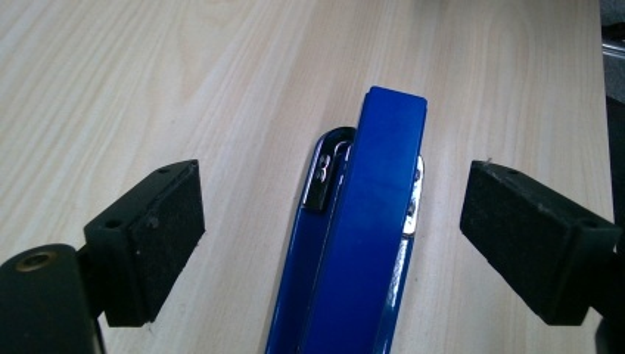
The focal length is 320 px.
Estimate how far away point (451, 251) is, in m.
0.158
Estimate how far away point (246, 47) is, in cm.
19.8
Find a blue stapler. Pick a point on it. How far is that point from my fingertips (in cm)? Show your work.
Where the fingertips would meet: pixel (341, 182), depth ≈ 11.2 cm
Blue stapler: pixel (350, 245), depth ≈ 10.9 cm
Ahead = object depth - fingertip depth = 10.9 - 11.2 = -0.3 cm
Right of the fingertips ≈ 0.3 cm
Down from the fingertips ≈ 2.1 cm
Straight-line distance = √(ahead² + right² + down²) = √((-0.3)² + 0.3² + 2.1²) = 2.1 cm
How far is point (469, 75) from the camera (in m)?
0.196
